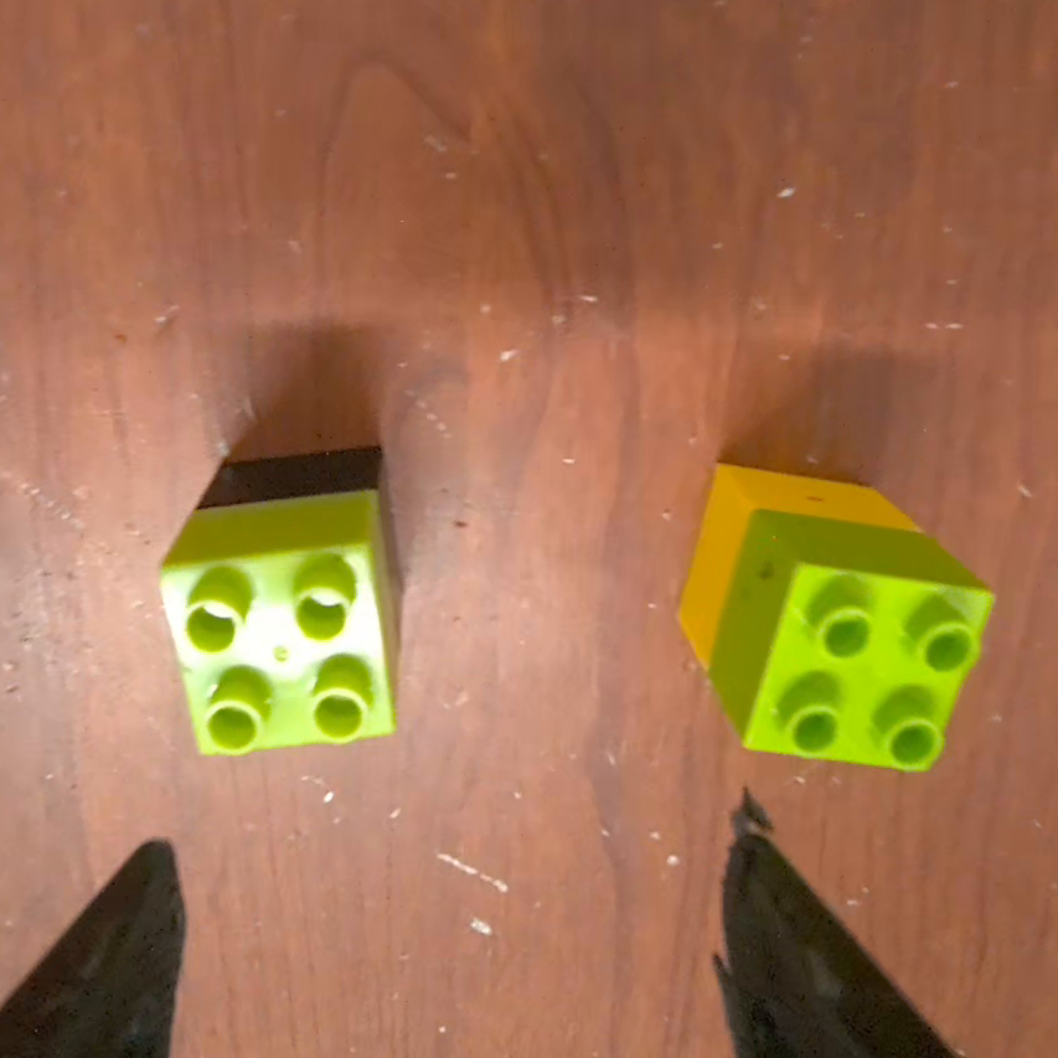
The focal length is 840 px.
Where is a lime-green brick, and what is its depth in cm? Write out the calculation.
Pixel: (272, 571)
Edge pixels: (174, 637), (395, 610)
Apparent size = √((395 − 174)² + (637 − 610)²) = 223 px
True size ≈ 3.2 cm
Depth = focal length × true size ÷ apparent size = 840 × 3.2 ÷ 223 = 12.1 cm
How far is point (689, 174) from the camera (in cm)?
14.4
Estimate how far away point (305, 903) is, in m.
0.188
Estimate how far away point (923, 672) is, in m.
0.126
